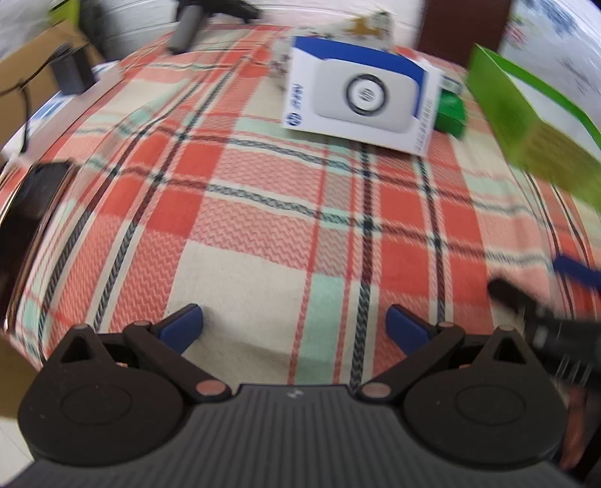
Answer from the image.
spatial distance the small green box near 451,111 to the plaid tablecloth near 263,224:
215 mm.
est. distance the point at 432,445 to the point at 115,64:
464 mm.
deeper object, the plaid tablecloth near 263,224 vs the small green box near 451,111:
The small green box.
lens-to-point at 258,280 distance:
149 mm.
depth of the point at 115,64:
274 mm.
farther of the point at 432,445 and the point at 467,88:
The point at 467,88.
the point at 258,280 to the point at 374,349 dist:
71 mm.
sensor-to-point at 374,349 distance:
132 mm.
